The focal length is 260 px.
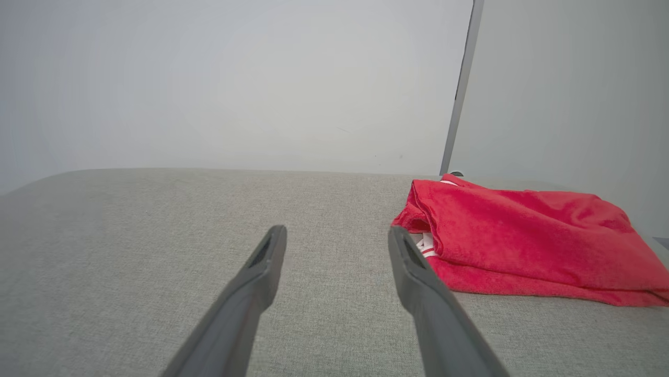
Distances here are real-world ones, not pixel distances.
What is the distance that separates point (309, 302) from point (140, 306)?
5.69 inches

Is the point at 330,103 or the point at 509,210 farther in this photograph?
the point at 330,103

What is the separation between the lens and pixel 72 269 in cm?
25.4

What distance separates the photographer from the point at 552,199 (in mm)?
281

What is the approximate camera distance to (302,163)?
0.709 metres

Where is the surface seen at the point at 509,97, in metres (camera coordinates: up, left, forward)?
(0.208, -0.399, 0.568)

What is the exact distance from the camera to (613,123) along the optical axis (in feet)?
1.799

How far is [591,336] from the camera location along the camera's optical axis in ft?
0.597

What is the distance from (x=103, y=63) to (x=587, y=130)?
117.2 centimetres

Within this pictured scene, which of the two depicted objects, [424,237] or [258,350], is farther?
[424,237]

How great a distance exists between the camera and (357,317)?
205 millimetres

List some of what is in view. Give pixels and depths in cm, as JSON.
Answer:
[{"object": "garment", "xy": [523, 235], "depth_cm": 24.0}]

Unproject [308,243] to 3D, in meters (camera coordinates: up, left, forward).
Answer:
(-0.057, 0.026, 0.276)

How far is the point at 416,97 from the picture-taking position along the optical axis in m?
0.586

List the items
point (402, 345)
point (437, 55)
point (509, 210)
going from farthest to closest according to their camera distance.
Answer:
point (437, 55) > point (509, 210) > point (402, 345)

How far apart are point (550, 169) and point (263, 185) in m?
0.696

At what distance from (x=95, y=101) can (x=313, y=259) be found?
0.778 meters

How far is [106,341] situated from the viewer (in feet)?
0.634
